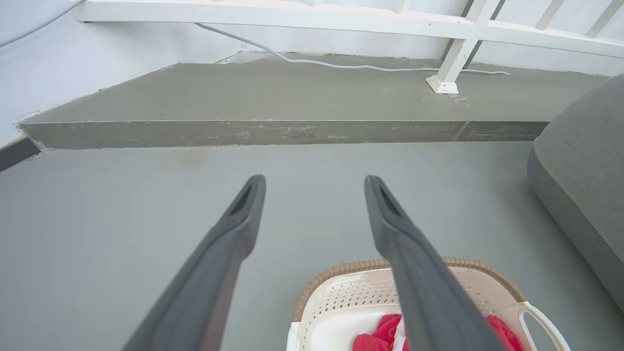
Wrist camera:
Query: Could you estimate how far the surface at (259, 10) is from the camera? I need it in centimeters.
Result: Approx. 49.2 cm.
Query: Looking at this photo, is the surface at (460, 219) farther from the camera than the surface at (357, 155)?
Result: Nope.
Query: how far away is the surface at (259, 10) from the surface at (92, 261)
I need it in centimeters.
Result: Approx. 55.3 cm.
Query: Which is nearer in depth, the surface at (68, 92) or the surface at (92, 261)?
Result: The surface at (92, 261).
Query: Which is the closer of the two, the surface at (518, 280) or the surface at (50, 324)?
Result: The surface at (50, 324).
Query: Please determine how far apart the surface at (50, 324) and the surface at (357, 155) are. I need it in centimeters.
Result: Approx. 63.1 cm.
